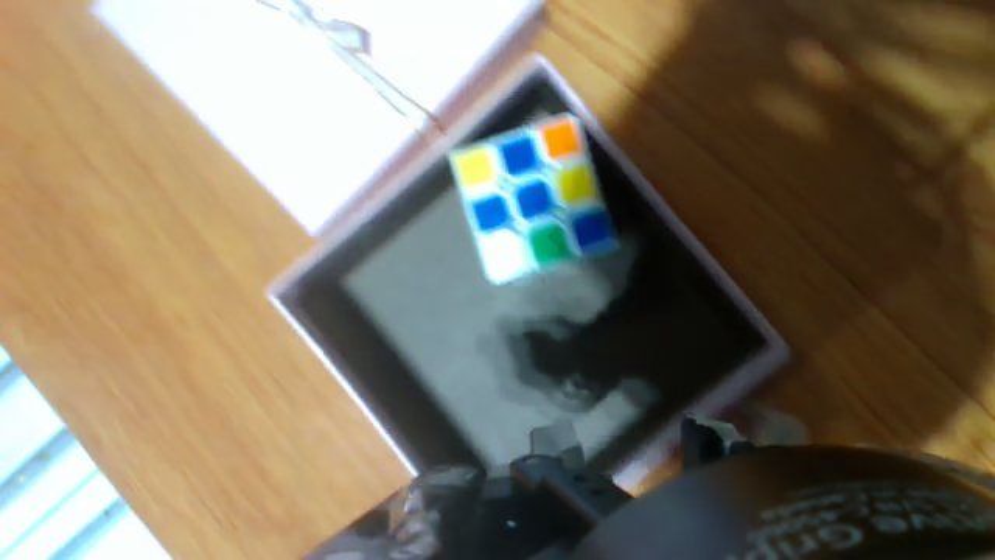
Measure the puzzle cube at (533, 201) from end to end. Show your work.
Actual size ≈ 5.7 cm
Edge pixels: (511, 131), (553, 265)
Apparent size = √((553 - 511)² + (265 - 131)²) = 140 px
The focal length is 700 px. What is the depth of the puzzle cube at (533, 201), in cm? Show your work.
Depth = focal length × actual size / apparent size = 700 × 5.7 / 140 = 28.5 cm
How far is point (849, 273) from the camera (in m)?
0.333
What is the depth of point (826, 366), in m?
0.333
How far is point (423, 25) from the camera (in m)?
0.316
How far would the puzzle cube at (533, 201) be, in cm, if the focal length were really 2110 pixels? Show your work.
Depth = focal length × actual size / apparent size = 2110 × 5.7 / 140 = 85.9 cm
